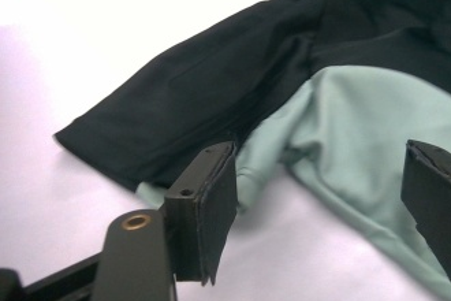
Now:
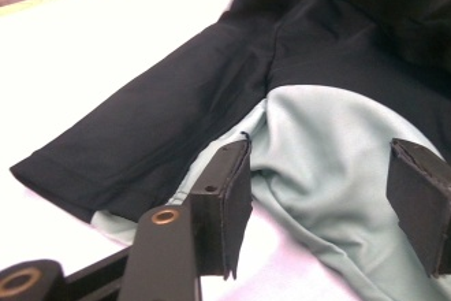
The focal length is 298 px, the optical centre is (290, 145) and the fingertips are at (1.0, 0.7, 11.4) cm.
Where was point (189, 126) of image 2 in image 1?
[231, 104]
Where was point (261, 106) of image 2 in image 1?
[307, 86]
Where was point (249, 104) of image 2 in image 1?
[294, 84]
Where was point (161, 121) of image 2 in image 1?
[203, 96]
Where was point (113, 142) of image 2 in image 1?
[154, 115]
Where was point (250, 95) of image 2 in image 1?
[294, 75]
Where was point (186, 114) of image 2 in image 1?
[228, 91]
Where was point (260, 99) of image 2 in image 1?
[304, 80]
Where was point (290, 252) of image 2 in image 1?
[342, 235]
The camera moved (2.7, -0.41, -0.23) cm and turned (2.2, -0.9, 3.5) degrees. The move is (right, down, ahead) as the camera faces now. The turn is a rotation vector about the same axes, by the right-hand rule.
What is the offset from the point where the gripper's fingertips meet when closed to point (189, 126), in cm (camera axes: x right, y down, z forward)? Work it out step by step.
Same point in image 1: (231, 104)
Lens distortion: small
Corrected for the turn = (231, 104) rotated by (-2.2, 0.9, -3.5) degrees = (234, 119)
Disparity in x = 234 - 189 = 45 px
Pixels from centre = 234 - 290 = -56 px
Depth = (focal length × move right - pixels from centre × move ahead) / disparity = (298 × 2.7 - (-56) × (-0.23)) / 45 = (804.6 - 12.88) / 45 = 791.72 / 45 = 17.6 cm
Right of the camera = (x - centre x) × depth / focal length = (189 - 290) × 17.6 / 298 = -6.0 cm
Down from the camera = (y - centre y) × depth / focal length = (126 - 145) × 17.6 / 298 = -1.1 cm
From the fingertips = (right, down, depth) - fingertips = (-6.0, -1.1, 17.6) - (1.0, 0.7, 11.4) = (-7.0, -1.8, 6.2) cm
Would the fingertips close on that exact spot? no
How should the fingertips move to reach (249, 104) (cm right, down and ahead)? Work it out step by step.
Same point in image 1: (294, 84)
Lens distortion: small
Corrected for the turn = (294, 84) rotated by (-2.2, 0.9, -3.5) degrees = (295, 96)
Disparity in x = 295 - 249 = 46 px
Pixels from centre = 295 - 290 = 5 px
Depth = (focal length × move right - pixels from centre × move ahead) / disparity = (298 × 2.7 - 5 × (-0.23)) / 46 = (804.6 - (-1.15)) / 46 = 805.75 / 46 = 17.5 cm
Right of the camera = (x - centre x) × depth / focal length = (249 - 290) × 17.5 / 298 = -2.4 cm
Down from the camera = (y - centre y) × depth / focal length = (104 - 145) × 17.5 / 298 = -2.4 cm
From the fingertips = (right, down, depth) - fingertips = (-2.4, -2.4, 17.5) - (1.0, 0.7, 11.4) = (-3.4, -3.1, 6.1) cm
Would the fingertips close on that exact spot? no
